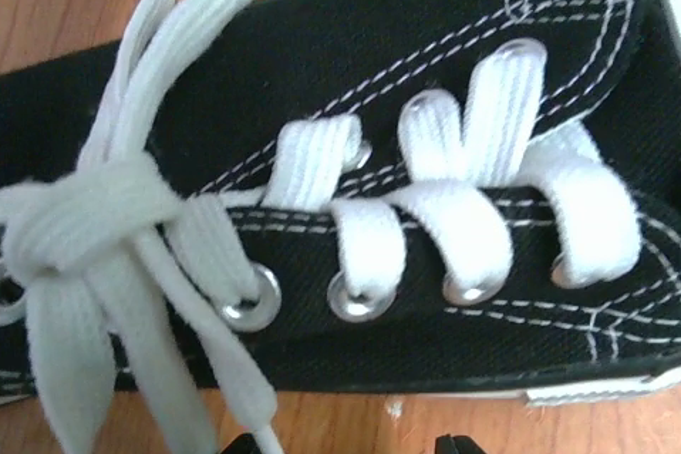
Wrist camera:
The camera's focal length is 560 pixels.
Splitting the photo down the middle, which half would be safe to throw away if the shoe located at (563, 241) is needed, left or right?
left
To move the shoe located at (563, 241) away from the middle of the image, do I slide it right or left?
right
